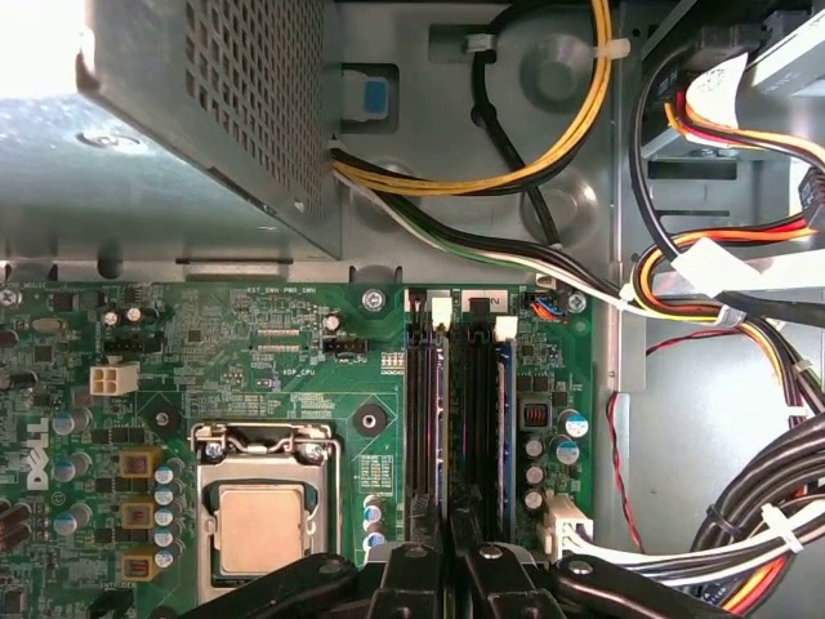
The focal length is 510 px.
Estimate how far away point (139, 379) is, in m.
0.18
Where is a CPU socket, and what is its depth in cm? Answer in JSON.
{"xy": [267, 476], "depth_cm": 17.9}
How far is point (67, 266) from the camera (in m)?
0.19
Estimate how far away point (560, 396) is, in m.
0.18
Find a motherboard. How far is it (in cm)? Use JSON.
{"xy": [204, 435], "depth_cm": 18.0}
